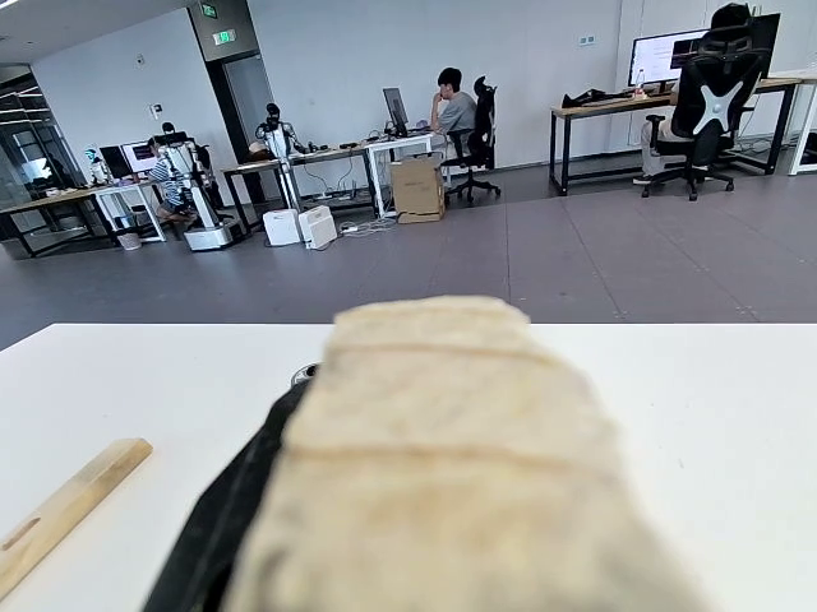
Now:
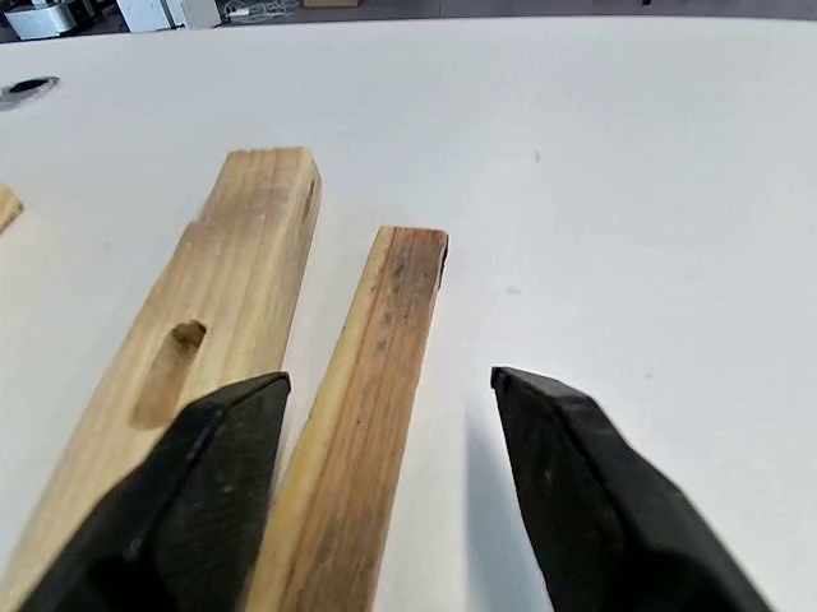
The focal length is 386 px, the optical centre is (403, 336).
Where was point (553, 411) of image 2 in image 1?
on the gripper
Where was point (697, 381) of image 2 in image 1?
out of view
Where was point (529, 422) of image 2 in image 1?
on the gripper
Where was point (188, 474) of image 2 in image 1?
on the gripper
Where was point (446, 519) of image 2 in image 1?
out of view
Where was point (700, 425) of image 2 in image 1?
out of view
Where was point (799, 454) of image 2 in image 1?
out of view
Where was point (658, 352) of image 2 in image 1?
out of view
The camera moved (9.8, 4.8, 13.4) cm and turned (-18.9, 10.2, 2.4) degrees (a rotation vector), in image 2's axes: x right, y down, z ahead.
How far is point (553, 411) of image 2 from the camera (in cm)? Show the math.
Match in image 1: it moves with the camera, so can't triangulate
Depth ≈ 7.0 cm
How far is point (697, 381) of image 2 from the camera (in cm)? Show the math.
Match in image 1: out of view, so can't triangulate
Depth ≈ 11.2 cm
